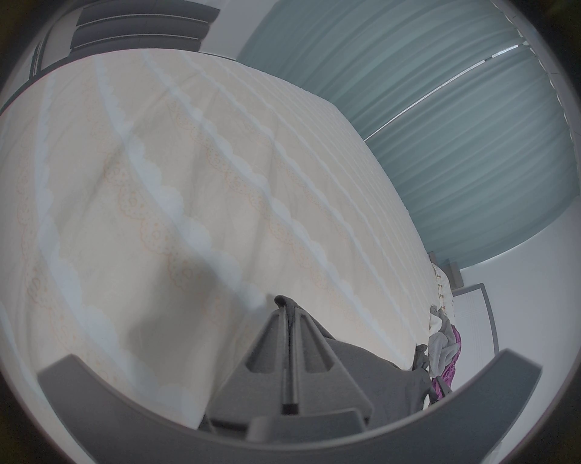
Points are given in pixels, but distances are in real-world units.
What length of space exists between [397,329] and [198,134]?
39.9 cm

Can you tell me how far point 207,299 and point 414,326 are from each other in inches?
18.11

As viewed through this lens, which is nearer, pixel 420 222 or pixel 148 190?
pixel 148 190

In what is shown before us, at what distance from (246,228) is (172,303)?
70mm

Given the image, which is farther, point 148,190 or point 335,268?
point 335,268

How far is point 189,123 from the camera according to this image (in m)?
0.116

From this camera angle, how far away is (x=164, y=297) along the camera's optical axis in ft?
0.215

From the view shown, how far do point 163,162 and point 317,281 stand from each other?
16.1 centimetres

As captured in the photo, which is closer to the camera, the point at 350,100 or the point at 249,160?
the point at 249,160

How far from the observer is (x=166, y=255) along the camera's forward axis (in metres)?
0.074

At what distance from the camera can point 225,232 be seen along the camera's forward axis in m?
0.103

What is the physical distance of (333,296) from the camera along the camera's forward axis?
0.147m

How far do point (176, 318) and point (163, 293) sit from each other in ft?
0.049

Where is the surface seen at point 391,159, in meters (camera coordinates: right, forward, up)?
(0.854, 1.107, 0.615)

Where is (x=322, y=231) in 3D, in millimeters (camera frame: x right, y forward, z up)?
(37, 175, 0)

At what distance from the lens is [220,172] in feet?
0.390

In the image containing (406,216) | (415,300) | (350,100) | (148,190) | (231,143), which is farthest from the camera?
(350,100)

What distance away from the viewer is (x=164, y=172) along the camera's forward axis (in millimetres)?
88

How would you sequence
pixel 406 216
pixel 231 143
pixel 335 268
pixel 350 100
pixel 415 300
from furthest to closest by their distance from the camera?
pixel 350 100 → pixel 406 216 → pixel 415 300 → pixel 335 268 → pixel 231 143

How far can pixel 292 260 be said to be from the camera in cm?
13.2

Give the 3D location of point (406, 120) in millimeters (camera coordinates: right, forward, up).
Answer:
(910, 883, 878)

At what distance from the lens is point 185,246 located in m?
0.083

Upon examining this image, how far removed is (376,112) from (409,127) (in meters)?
0.295
